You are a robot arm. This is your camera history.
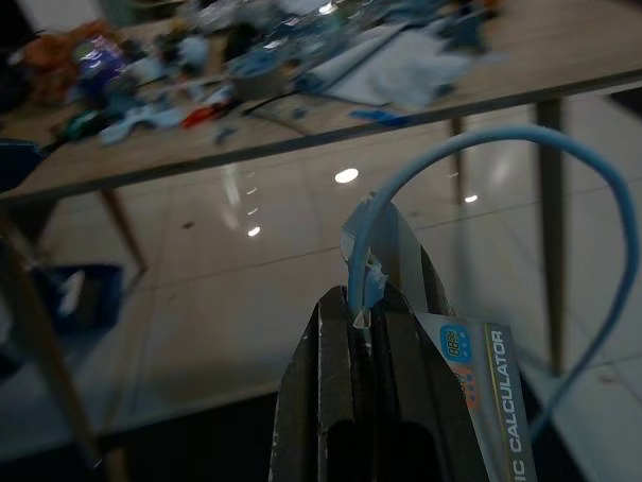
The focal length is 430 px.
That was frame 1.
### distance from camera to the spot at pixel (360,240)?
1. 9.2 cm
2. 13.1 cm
1.

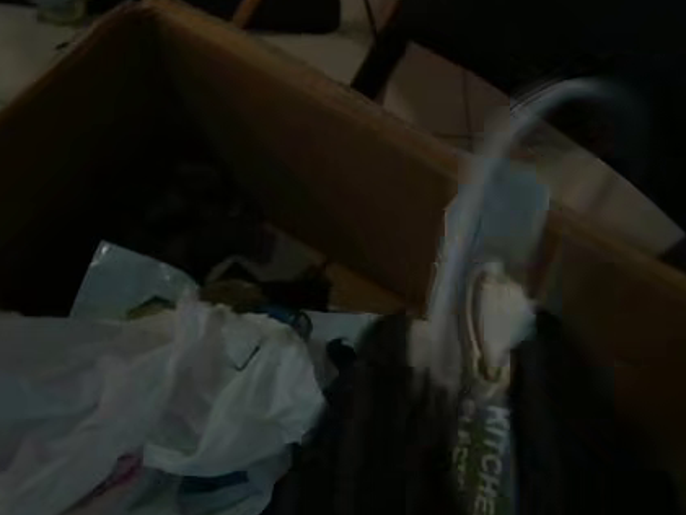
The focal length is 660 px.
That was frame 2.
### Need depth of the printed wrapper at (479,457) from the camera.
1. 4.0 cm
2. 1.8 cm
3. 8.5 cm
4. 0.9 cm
3.

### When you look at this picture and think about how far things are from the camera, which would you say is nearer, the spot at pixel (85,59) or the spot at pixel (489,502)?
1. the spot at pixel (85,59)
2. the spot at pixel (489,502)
2.

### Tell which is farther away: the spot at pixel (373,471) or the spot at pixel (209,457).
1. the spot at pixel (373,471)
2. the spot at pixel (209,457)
2.

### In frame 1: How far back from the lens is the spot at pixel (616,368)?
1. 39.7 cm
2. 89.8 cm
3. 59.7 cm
2.

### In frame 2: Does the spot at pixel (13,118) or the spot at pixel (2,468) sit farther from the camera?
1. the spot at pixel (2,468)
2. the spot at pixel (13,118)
2.

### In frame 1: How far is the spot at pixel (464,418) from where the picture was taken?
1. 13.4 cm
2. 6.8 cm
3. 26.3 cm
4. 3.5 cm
2.

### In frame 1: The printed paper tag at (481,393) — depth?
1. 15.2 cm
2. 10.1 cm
2.

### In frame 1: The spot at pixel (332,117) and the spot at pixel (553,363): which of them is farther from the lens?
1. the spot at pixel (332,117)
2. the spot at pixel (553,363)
2.

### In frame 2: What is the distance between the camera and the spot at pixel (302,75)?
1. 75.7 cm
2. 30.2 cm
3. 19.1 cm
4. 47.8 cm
2.

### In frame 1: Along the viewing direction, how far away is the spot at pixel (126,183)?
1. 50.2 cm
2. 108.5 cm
1.

